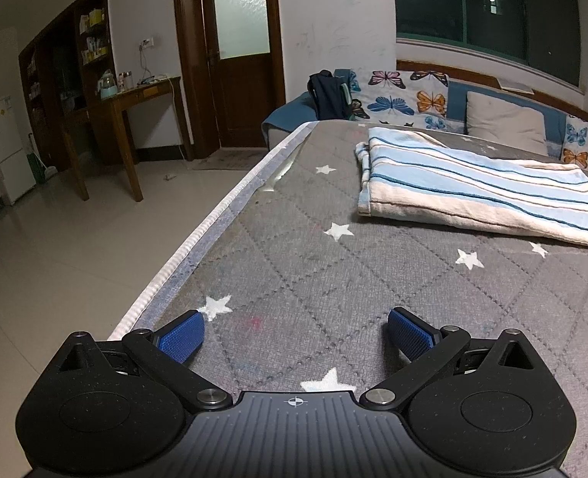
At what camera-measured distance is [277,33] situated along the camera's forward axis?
5.391 ft

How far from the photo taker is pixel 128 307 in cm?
106.2

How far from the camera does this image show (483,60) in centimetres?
166.5

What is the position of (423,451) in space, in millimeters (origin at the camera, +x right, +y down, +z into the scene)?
(25, 41, 41)

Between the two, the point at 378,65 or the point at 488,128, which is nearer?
the point at 488,128

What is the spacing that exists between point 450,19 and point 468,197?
105.28 inches

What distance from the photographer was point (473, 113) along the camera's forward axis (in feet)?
4.57

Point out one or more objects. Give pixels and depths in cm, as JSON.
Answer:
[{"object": "grey star-patterned table cover", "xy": [317, 269], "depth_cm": 19.8}, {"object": "folded blue-and-white striped cloth", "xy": [470, 184], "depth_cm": 24.7}]

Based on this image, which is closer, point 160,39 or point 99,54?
point 160,39

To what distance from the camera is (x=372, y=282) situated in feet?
0.60

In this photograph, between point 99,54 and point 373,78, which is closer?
point 373,78

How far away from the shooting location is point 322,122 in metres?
0.53

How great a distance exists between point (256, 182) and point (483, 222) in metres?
0.24

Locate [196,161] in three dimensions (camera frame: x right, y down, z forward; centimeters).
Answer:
(-84.2, -66.9, 235.0)

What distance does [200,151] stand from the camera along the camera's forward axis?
2.35m

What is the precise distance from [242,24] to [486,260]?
8.412 feet

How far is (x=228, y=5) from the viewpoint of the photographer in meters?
1.82

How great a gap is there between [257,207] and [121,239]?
1.54 m
